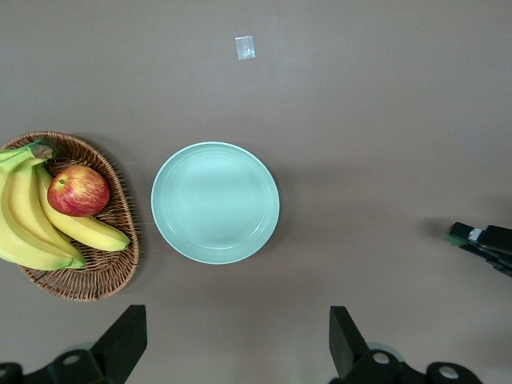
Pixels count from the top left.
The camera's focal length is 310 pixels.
From the camera's view, the round pale mint-green plate near column 216, row 195 is located, with respect to the hand, on the left.
Measured along the camera's axes, the move that sends the small pale scrap near column 244, row 43 to where the round pale mint-green plate near column 216, row 195 is comes to 4.7 cm to the left, 21.7 cm down and 5.6 cm forward.
